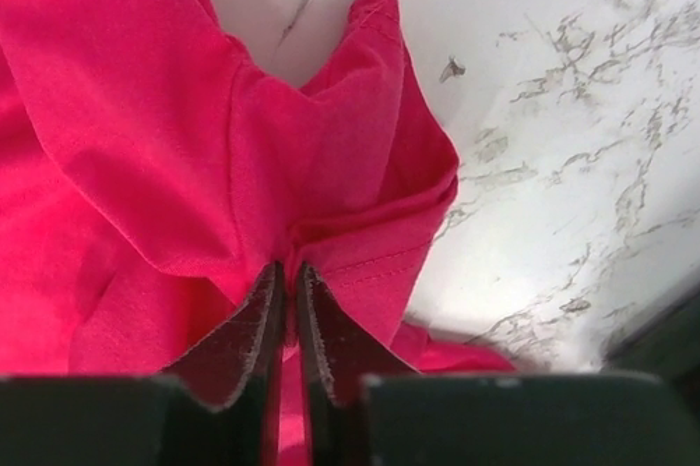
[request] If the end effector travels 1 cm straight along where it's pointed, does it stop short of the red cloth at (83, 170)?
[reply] Yes
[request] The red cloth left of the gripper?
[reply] Yes
